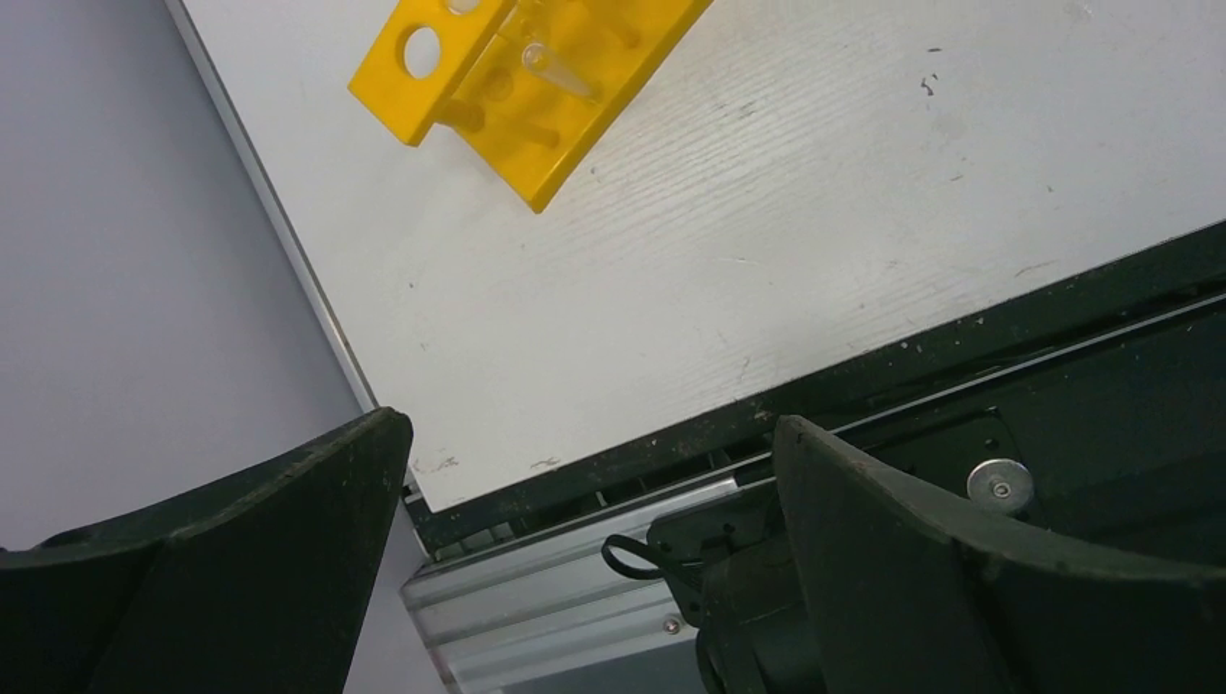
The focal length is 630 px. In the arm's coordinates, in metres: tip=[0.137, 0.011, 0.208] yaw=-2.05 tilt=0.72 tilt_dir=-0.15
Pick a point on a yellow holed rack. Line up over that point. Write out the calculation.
Yellow holed rack: pixel (547, 61)
Going straight down, the gripper lands at: (706, 309)
Error right in the image ≈ -0.059 m
Error up in the image ≈ 0.110 m
Image right, in the arm's axes = (cos(yaw), sin(yaw)) = (cos(-2.05), sin(-2.05)) = (-0.461, -0.887)
Image up, in the arm's axes = (-sin(yaw), cos(yaw)) = (0.887, -0.461)
Move = error right × image right + error up × image up = -0.059 × (-0.461, -0.887) + 0.110 × (0.887, -0.461) = (0.125, 0.002) m
Goal = tip + move = (0.137, 0.011) + (0.125, 0.002) = (0.262, 0.013) m
Length of the move = √(0.125² + 0.002²) = 0.125 m
Already lined up (within 0.02 m)? 0.125 ≥ 0.02, so no
